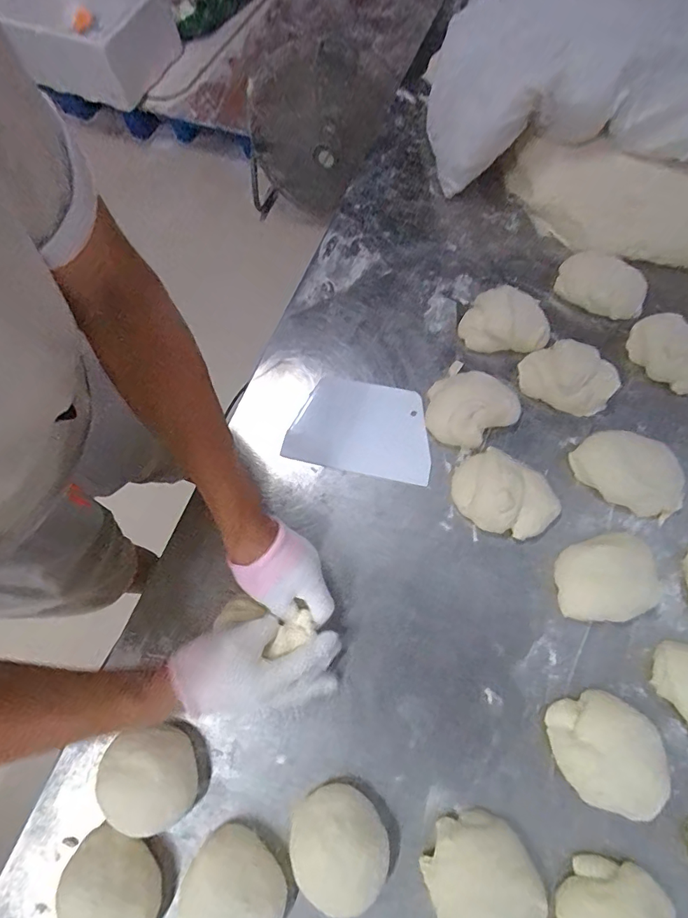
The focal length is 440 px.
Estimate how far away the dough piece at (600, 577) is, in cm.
49.7
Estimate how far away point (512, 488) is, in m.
0.509
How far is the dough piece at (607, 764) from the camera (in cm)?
43.9
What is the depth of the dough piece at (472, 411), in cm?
55.4
